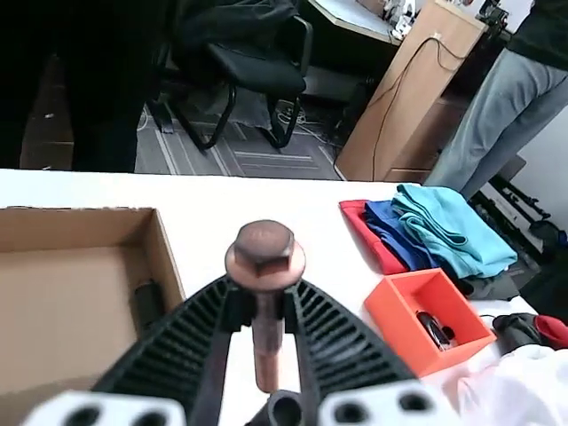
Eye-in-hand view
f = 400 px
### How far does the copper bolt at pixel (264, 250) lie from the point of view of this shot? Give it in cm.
11.0cm

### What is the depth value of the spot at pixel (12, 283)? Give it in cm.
33.4cm

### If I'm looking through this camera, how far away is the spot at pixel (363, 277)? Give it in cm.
51.2cm

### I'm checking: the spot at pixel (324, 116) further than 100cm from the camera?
Yes

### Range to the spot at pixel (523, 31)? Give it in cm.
132.7cm

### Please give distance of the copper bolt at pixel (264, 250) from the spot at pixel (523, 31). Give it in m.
1.578m

